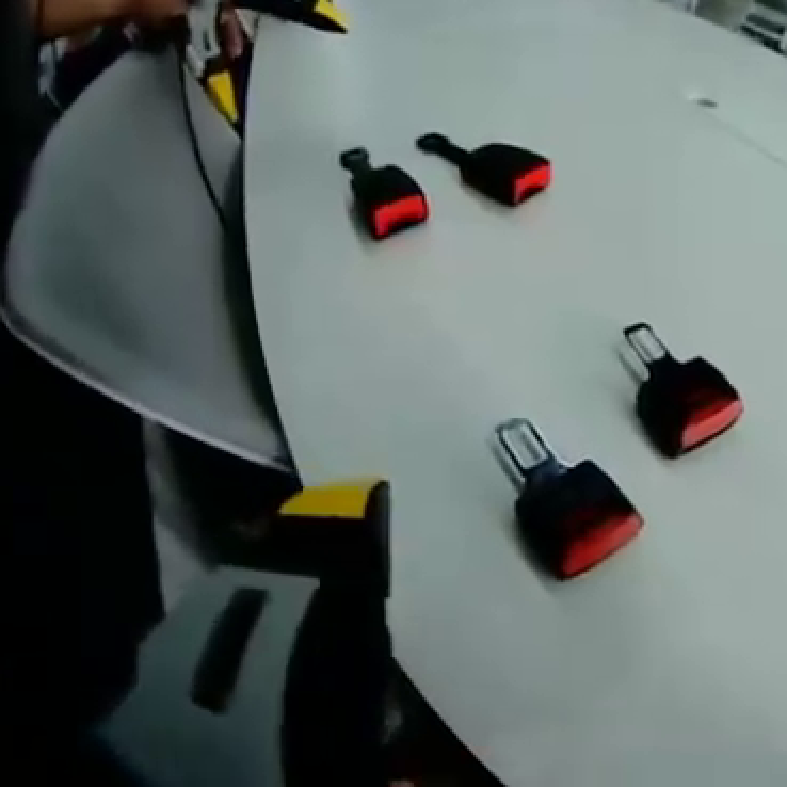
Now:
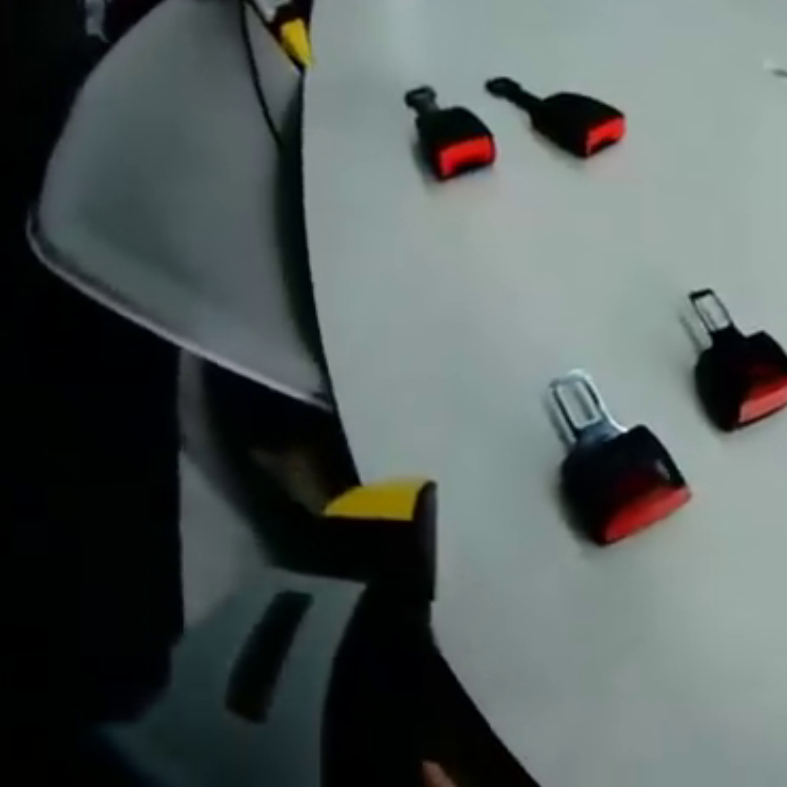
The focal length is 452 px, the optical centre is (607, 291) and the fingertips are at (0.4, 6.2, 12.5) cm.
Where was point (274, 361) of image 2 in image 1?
[232, 427]
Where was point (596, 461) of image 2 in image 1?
[547, 498]
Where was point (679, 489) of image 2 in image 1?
[630, 518]
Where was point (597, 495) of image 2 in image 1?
[552, 531]
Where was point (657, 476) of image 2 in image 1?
[608, 507]
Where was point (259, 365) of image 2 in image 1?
[218, 432]
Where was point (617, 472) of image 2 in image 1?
[568, 507]
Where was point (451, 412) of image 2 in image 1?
[403, 463]
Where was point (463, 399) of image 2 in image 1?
[414, 450]
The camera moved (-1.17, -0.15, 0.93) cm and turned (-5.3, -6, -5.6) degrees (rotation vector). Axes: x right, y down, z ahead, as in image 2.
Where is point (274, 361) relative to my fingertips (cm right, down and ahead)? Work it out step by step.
In image 1: (232, 427)
Lens distortion: too large to triangulate
Depth ≈ 18.9 cm
Right of the camera ≈ -17.6 cm
Down from the camera ≈ 3.7 cm
From the fingertips = (right, down, depth) − fingertips = (-17.6, 3.7, 18.9) − (0.4, 6.2, 12.5) = (-18.0, -2.5, 6.4) cm
Between the fingers? no
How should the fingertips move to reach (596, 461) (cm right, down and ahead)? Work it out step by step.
In image 1: (547, 498)
Lens distortion: too large to triangulate
Depth ≈ 19.5 cm
Right of the camera ≈ -0.5 cm
Down from the camera ≈ 7.7 cm
From the fingertips = (right, down, depth) − fingertips = (-0.5, 7.7, 19.5) − (0.4, 6.2, 12.5) = (-0.9, 1.5, 7.0) cm
Between the fingers? no
